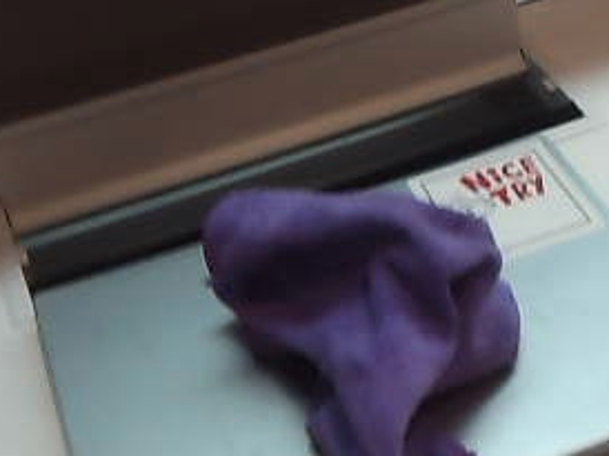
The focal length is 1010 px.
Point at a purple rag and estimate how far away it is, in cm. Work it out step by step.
Position in the image: (378, 285)
Edges: (315, 363), (493, 246)
Span in the image = sqrt((493 - 315)**2 + (363 - 246)**2) = 213 px
Real span ~ 9.7 cm
Depth = focal length * real span / span in the image = 1010 * 9.7 / 213 = 46.0 cm
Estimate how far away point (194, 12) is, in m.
0.64
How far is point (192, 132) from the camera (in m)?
0.66
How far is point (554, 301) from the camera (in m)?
0.55
